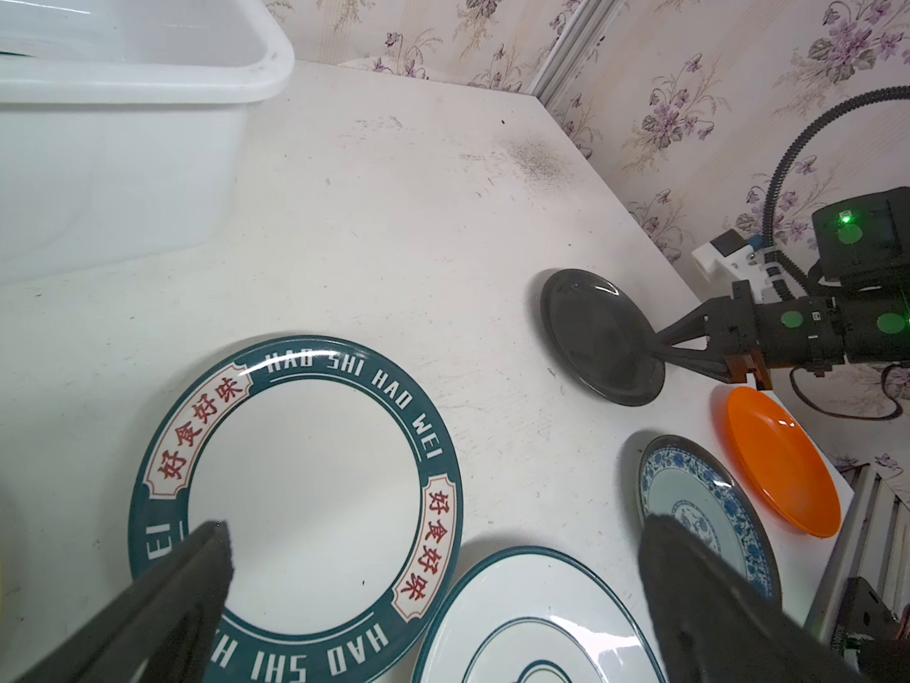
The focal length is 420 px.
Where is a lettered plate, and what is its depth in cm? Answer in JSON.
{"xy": [303, 445], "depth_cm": 26.0}
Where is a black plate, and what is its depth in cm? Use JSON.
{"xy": [601, 332], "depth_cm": 46.2}
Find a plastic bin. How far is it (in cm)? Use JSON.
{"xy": [106, 41], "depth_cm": 36.8}
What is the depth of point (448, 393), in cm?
33.3
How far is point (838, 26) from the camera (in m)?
0.522
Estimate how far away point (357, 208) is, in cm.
40.2
